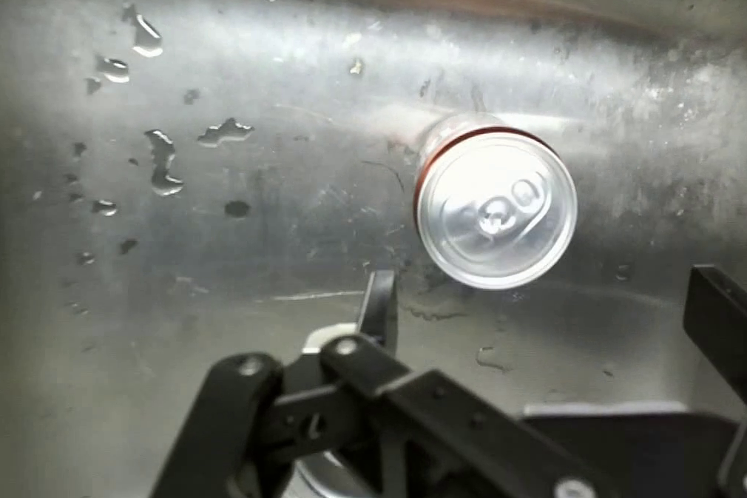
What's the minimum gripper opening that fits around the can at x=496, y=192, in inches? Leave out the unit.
2
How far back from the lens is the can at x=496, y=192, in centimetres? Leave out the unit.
18
